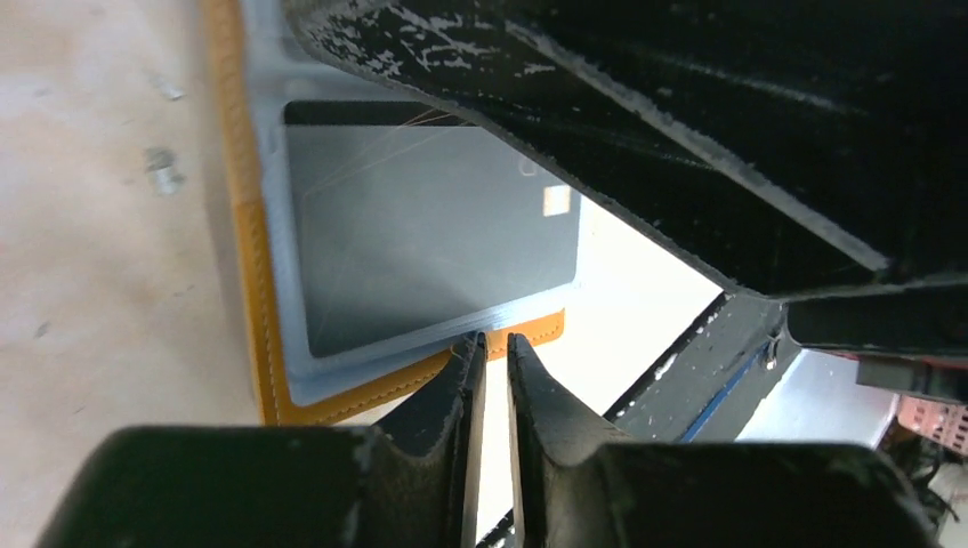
Would a small pan to the left move the card holder @ (253,285) closer to the edge of the picture? -> no
Which half of the photo should I crop off to remove the part of the card holder @ (253,285), right or left? -> left
